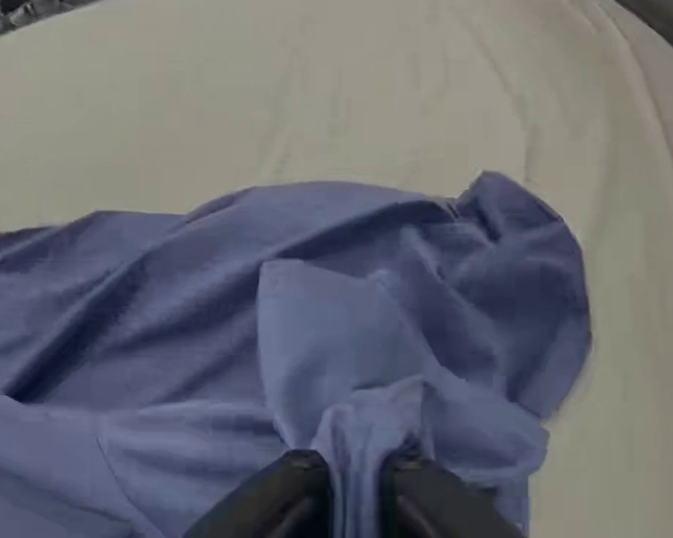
Find the depth of the surface at <608, 266>.
A) 260 millimeters
B) 386 millimeters
Answer: A
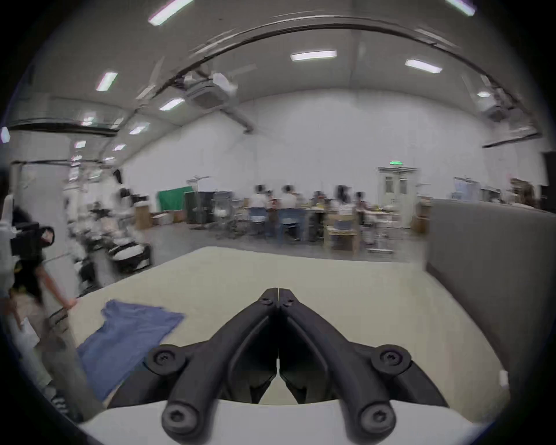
Find the depth of the surface at <339, 268>.
A) 2037 millimeters
B) 1078 millimeters
Answer: B
